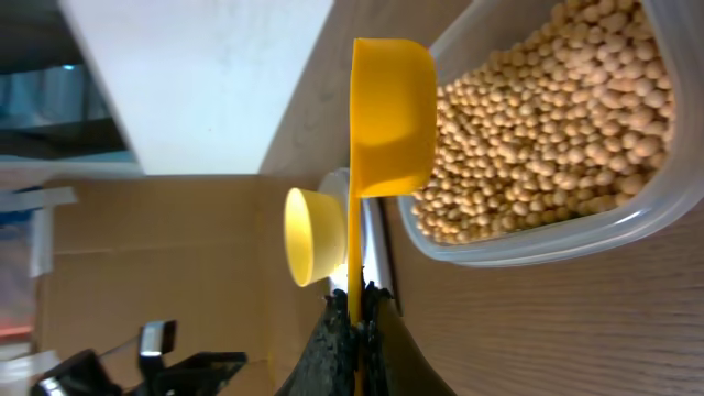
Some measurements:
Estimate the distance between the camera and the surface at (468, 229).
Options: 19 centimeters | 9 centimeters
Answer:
19 centimeters
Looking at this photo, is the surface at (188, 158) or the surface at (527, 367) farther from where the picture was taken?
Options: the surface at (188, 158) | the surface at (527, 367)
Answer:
the surface at (188, 158)
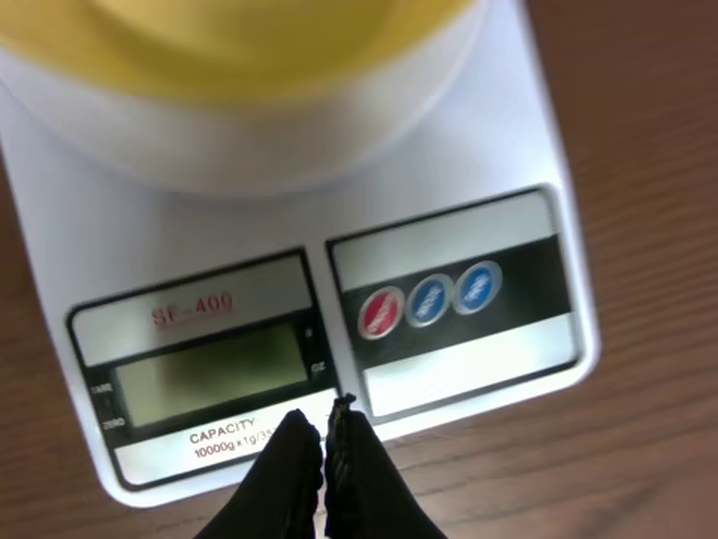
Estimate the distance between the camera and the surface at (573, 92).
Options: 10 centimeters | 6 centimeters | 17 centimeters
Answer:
17 centimeters
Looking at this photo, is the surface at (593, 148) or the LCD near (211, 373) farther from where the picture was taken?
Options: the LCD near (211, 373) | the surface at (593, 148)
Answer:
the surface at (593, 148)
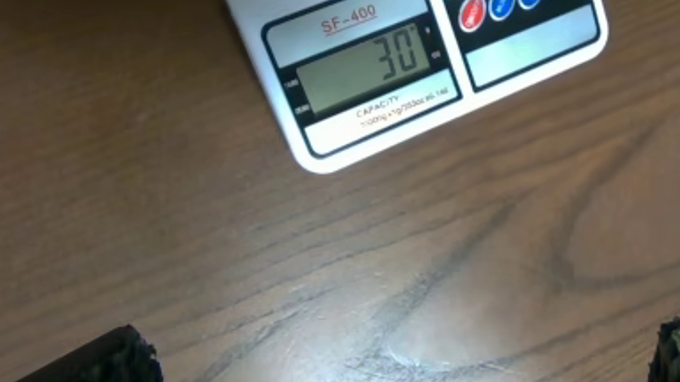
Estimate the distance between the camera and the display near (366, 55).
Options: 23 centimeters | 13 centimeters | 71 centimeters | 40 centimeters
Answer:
23 centimeters
